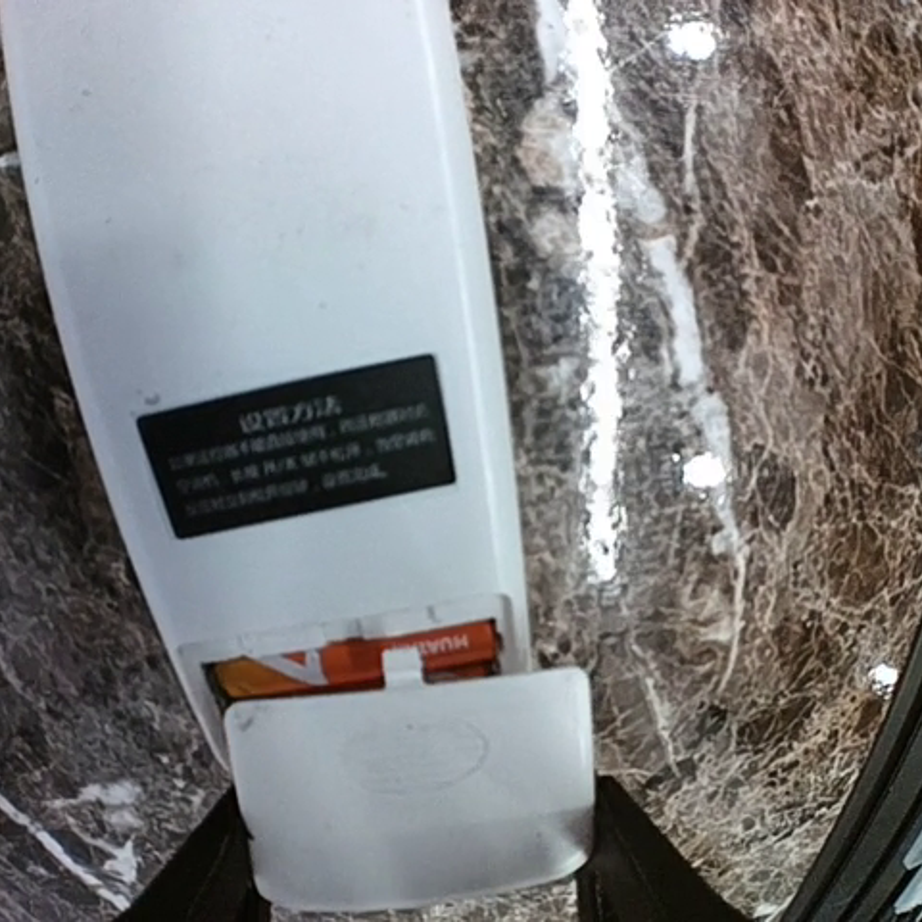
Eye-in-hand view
At full length, the dark label located at (352, 436) measures close to 1.4 inches.
Edge to edge, the dark label located at (352, 436) spans 0.6 inches.
From where the picture was taken, the dark label located at (352, 436) is about 3.1 inches away.
